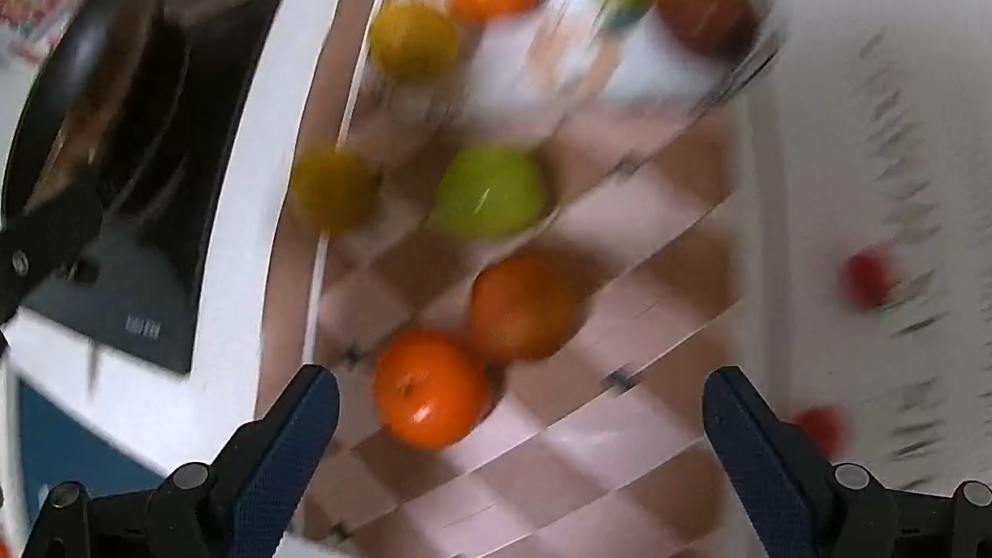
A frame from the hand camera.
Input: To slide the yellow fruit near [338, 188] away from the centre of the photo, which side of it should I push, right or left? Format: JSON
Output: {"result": "right"}
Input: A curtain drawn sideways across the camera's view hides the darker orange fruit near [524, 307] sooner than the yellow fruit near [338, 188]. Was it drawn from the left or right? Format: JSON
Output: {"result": "right"}
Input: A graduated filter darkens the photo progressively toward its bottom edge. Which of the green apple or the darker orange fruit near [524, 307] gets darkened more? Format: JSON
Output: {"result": "the darker orange fruit"}
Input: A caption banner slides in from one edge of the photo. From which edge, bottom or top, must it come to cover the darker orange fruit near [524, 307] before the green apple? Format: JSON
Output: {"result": "bottom"}
